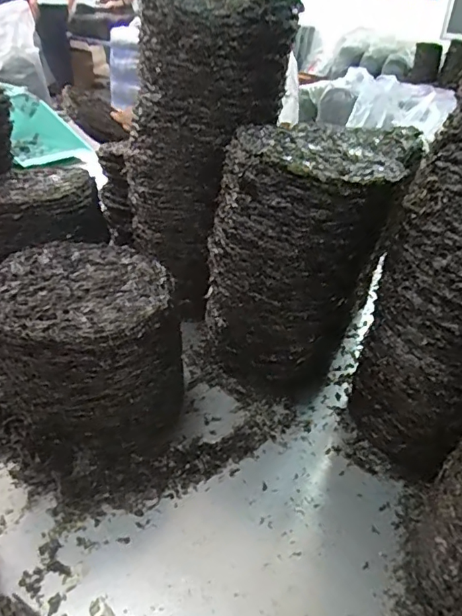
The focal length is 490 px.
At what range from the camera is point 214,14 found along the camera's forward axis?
55.7cm

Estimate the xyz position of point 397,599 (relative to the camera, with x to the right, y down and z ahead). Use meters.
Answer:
(0.151, 0.265, 0.446)

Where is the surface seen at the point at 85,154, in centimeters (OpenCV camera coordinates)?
(-42.5, -45.0, 143.7)

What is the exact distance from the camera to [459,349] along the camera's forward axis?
1.473 ft

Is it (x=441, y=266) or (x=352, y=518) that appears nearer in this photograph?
(x=441, y=266)

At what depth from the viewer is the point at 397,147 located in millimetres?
693

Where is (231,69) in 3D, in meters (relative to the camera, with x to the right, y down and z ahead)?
(0.000, -0.285, 0.588)

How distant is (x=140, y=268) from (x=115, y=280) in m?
0.037

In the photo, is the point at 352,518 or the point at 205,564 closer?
the point at 205,564

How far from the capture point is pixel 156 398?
0.534m

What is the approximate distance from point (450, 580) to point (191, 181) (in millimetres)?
528

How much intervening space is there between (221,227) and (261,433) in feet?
0.840

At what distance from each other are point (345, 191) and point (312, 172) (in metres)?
0.040

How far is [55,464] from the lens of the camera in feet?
1.734

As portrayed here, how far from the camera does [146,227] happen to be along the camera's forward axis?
2.423ft

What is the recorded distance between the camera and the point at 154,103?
638 mm

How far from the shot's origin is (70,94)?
1071 millimetres

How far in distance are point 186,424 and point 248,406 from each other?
0.086 m

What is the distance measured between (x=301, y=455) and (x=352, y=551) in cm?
12.3

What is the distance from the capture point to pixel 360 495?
1.766ft

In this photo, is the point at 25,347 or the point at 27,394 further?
the point at 27,394
